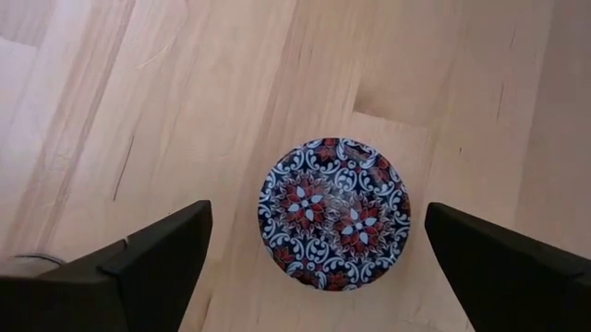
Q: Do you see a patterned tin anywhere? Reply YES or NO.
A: YES.
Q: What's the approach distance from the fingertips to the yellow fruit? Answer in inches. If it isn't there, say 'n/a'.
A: n/a
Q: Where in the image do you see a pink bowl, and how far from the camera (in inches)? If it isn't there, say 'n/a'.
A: n/a
